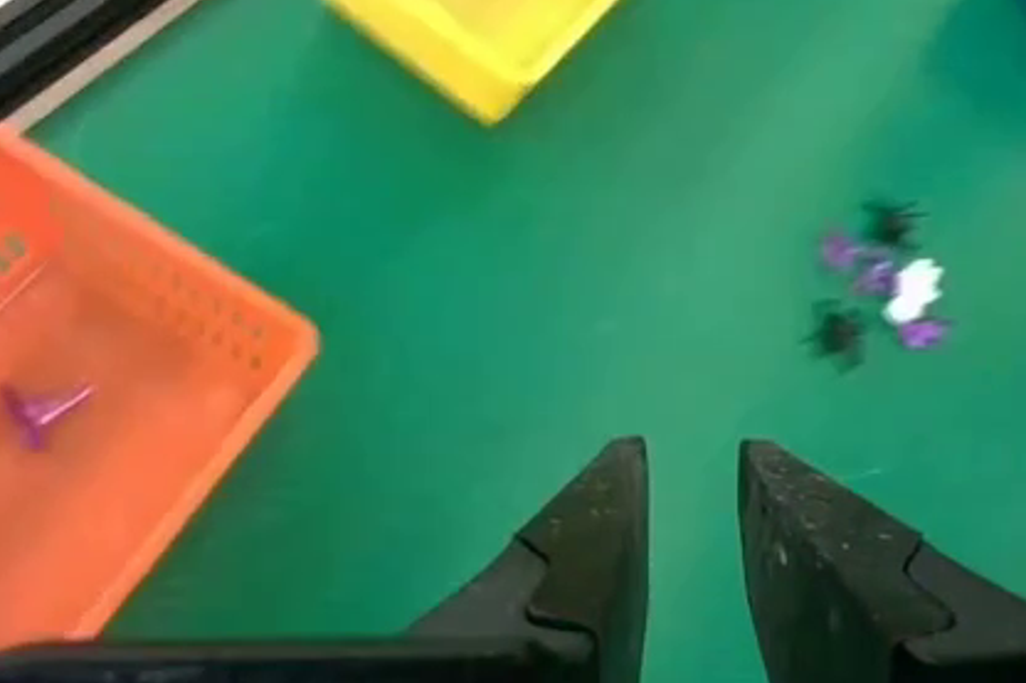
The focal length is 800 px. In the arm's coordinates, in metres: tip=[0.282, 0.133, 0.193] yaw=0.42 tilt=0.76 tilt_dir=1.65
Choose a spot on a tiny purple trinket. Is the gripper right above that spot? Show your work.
Tiny purple trinket: at (38, 413)
Where the gripper would land: (487, 573)
Gap right in the image ≈ -0.147 m
Gap up in the image ≈ 0.046 m
Image right, in the arm's axes = (cos(yaw), sin(yaw)) = (cos(0.42), sin(0.42)) = (0.913, 0.408)
Image up, in the arm's axes = (-sin(yaw), cos(yaw)) = (-0.408, 0.913)
Move = gap right * image right + gap up * image up = -0.147 * (0.913, 0.408) + 0.046 * (-0.408, 0.913) = (-0.153, -0.018) m
New position = tip + move = (0.282, 0.133) + (-0.153, -0.018) = (0.129, 0.115) m
Distance to move = sqrt((-0.153)^2 + (-0.018)^2) = 0.154 m
Lined up (within 0.02 m)? 0.154 >= 0.02, so no
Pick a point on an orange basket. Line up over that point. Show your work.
Orange basket: at (11, 284)
Where the gripper would land: (487, 573)
Gap right in the image ≈ -0.163 m
Gap up in the image ≈ 0.087 m
Image right, in the arm's axes = (cos(yaw), sin(yaw)) = (cos(0.42), sin(0.42)) = (0.913, 0.408)
Image up, in the arm's axes = (-sin(yaw), cos(yaw)) = (-0.408, 0.913)
Move = gap right * image right + gap up * image up = -0.163 * (0.913, 0.408) + 0.087 * (-0.408, 0.913) = (-0.184, 0.013) m
New position = tip + move = (0.282, 0.133) + (-0.184, 0.013) = (0.098, 0.146) m
Distance to move = sqrt((-0.184)^2 + 0.013^2) = 0.184 m
Lined up before the move (within 0.02 m)? 0.184 >= 0.02, so no
